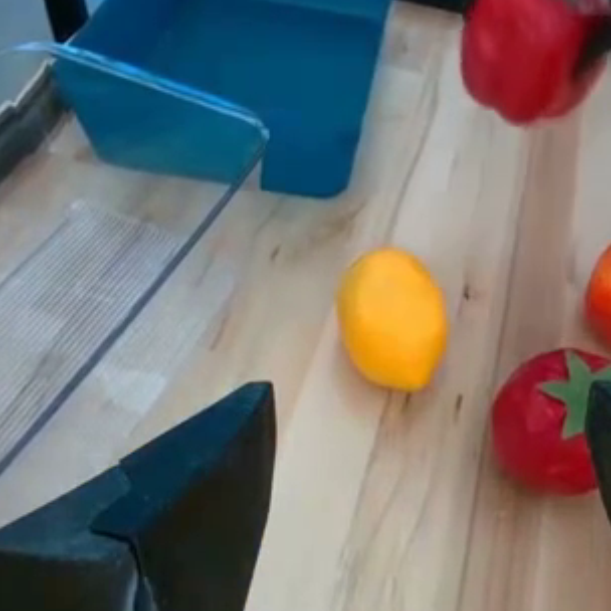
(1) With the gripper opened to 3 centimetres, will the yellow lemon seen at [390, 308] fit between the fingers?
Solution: No
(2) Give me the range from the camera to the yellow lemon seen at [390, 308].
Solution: Approx. 31.8 centimetres
